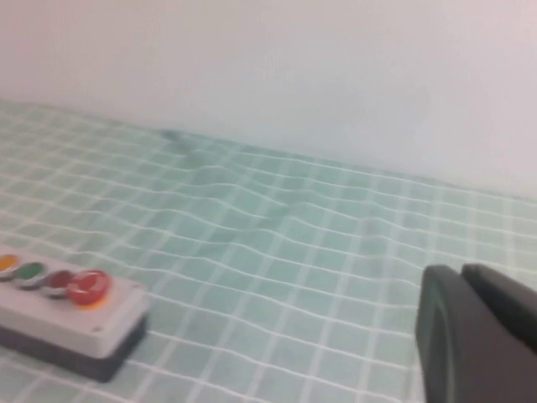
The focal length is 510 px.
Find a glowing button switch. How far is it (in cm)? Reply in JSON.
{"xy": [88, 289], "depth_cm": 46.2}
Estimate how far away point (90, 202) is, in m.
0.721
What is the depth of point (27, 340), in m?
0.482
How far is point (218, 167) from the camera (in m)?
0.819
